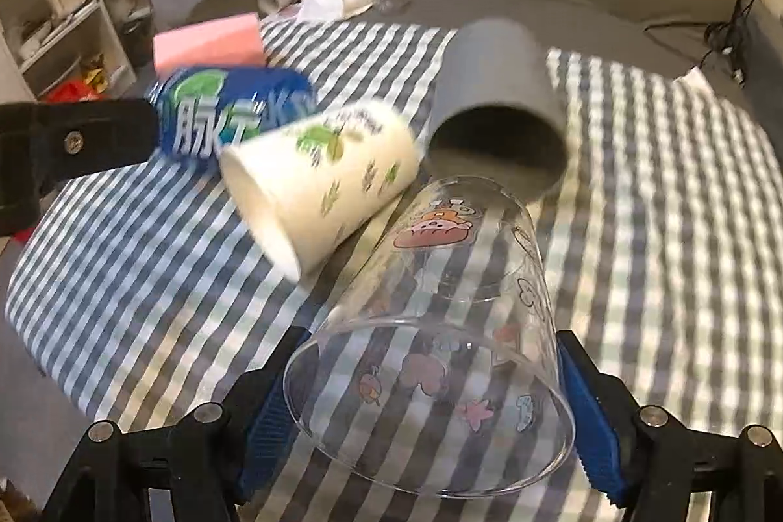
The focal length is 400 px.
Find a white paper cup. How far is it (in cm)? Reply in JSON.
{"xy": [307, 181], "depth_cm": 15.3}
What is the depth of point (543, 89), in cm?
17.9
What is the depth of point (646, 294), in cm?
17.6
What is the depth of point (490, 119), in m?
0.235
